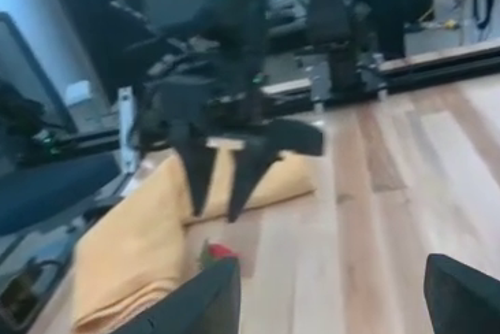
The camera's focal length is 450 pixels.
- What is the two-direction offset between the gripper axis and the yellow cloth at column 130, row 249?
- left by 192 millimeters, then down by 175 millimeters
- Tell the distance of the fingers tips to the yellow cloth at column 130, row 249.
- 434 millimeters
